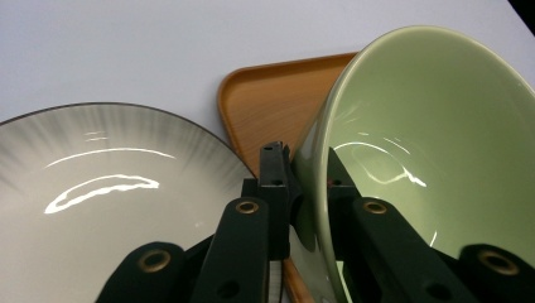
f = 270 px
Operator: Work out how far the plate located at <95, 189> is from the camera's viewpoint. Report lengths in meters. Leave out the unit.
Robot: 0.160
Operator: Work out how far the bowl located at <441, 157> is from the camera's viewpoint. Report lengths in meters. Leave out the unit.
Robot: 0.174
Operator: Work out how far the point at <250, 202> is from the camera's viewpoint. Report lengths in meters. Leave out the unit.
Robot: 0.073
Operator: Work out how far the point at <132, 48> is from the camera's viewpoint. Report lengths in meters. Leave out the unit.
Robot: 0.207
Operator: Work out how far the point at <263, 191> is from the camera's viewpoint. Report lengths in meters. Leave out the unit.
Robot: 0.079
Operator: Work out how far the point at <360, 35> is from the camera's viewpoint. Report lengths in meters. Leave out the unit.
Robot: 0.311
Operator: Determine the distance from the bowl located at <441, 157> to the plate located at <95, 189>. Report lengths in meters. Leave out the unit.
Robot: 0.214
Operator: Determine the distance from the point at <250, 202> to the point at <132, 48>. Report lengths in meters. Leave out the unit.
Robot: 0.189
